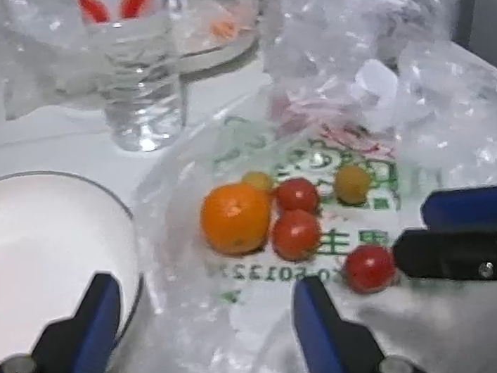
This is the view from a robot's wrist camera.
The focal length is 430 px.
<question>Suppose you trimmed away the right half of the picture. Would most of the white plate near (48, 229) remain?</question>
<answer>yes</answer>
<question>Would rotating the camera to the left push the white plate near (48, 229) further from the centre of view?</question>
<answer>no</answer>
